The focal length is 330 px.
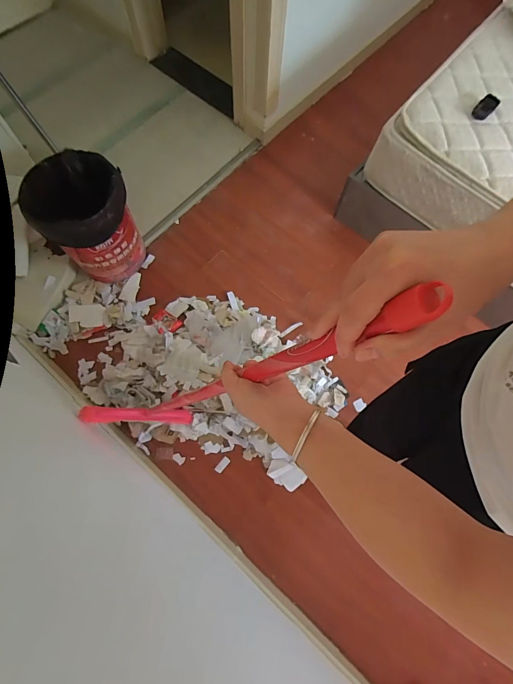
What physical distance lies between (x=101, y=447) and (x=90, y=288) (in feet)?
2.110

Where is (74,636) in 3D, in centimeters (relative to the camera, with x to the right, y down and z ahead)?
(-34.1, 55.0, 62.6)

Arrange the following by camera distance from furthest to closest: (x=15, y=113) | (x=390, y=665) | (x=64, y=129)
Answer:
(x=64, y=129)
(x=15, y=113)
(x=390, y=665)

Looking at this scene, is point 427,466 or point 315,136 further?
point 315,136

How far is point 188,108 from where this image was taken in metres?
1.652

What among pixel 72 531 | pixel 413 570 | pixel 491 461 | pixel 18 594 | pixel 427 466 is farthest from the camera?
pixel 72 531

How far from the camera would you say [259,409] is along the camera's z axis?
378 mm

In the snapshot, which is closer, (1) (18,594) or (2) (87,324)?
(1) (18,594)

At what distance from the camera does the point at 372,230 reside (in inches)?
55.49

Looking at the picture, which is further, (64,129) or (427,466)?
(64,129)

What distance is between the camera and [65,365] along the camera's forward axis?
130.5cm

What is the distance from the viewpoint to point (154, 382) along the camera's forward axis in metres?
1.181

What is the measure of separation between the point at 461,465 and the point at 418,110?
1.141m

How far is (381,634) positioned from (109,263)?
5.196 ft

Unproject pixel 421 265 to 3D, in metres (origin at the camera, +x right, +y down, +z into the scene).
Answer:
(0.103, -0.048, 0.209)

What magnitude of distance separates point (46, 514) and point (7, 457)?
0.639 feet

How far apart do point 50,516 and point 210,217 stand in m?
1.225

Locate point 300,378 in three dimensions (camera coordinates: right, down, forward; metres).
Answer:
(0.166, 0.140, 1.277)

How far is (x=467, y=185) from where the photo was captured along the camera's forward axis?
3.493 feet

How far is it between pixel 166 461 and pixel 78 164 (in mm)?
1069

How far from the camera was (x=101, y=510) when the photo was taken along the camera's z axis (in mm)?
901

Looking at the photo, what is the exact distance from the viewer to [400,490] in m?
0.304

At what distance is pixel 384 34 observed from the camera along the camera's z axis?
2.092 meters
